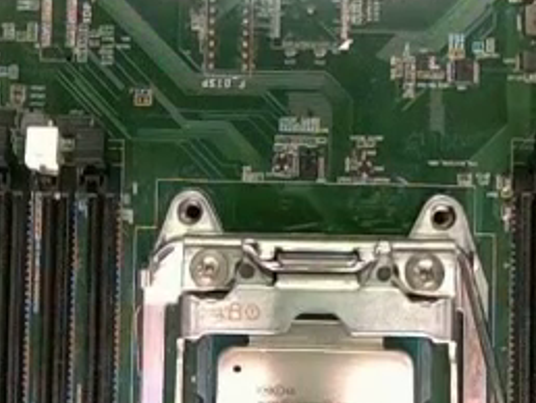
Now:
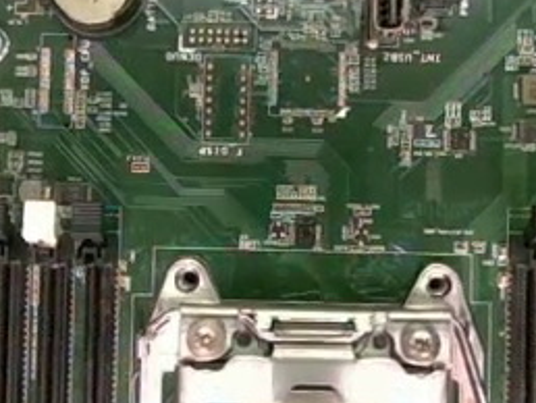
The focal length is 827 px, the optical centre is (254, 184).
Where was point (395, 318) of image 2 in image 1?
[399, 248]
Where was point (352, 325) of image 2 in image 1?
[356, 254]
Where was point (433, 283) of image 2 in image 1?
[437, 215]
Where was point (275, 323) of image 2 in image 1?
[278, 252]
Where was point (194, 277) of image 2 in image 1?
[197, 209]
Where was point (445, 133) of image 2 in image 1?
[449, 65]
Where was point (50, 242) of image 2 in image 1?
[53, 168]
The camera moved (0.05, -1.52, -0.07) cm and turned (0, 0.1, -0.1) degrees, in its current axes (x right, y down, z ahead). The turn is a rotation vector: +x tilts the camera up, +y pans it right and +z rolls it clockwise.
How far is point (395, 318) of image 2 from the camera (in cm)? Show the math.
Same point in image 1: (399, 248)
Lens distortion: small
Corrected for the turn = (399, 248) rotated by (0, -0.1, 0.1) degrees = (397, 248)
Parallax in y = 248 - 318 = -70 px
Pixels from centre = 248 - 184 = 64 px
Depth = (focal length × move down - pixels from centre × move ahead) / parallax = (827 × (-1.52) - 64 × (-0.07)) / (-70) = (-1257.04 - (-4.48)) / (-70) = -1252.56 / (-70) = 17.9 cm
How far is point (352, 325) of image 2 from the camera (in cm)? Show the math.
Same point in image 1: (356, 254)
Lens distortion: small
Corrected for the turn = (356, 254) rotated by (0, -0.1, 0.1) degrees = (354, 254)
Parallax in y = 254 - 325 = -71 px
Pixels from centre = 254 - 184 = 70 px
Depth = (focal length × move down - pixels from centre × move ahead) / parallax = (827 × (-1.52) - 70 × (-0.07)) / (-71) = (-1257.04 - (-4.9)) / (-71) = -1252.14 / (-71) = 17.6 cm
